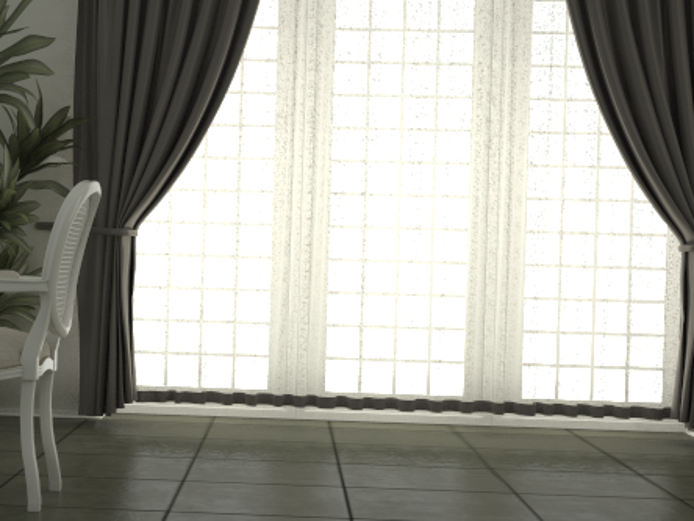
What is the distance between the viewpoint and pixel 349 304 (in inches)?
270

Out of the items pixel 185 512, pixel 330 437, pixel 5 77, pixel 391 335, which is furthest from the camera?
pixel 391 335

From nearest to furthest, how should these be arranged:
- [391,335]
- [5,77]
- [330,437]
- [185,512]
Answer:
[185,512] → [5,77] → [330,437] → [391,335]

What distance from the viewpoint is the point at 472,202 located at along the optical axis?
6799mm

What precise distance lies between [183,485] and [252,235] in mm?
2120

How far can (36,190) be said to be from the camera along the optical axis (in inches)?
268

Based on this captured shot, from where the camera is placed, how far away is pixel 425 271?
6868 mm

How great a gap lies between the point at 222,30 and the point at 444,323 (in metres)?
1.77

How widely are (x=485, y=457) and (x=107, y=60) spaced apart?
2.58 m

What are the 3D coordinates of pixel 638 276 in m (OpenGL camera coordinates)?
(1.40, -0.08, -6.82)

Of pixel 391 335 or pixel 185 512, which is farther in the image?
pixel 391 335

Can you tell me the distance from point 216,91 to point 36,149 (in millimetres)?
922

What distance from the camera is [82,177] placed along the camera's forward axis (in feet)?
21.8

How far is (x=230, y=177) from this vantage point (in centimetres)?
677

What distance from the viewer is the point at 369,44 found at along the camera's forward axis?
268 inches

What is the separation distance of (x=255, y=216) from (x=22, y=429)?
264cm

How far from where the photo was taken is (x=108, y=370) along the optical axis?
6544 millimetres

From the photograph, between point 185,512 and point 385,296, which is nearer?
point 185,512

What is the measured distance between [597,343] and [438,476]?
1732mm

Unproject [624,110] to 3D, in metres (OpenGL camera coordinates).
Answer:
(1.29, 0.70, -6.62)

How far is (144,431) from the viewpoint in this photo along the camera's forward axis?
639 centimetres

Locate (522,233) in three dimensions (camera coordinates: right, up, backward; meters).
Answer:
(0.85, 0.13, -6.86)

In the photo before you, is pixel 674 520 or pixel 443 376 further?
pixel 443 376
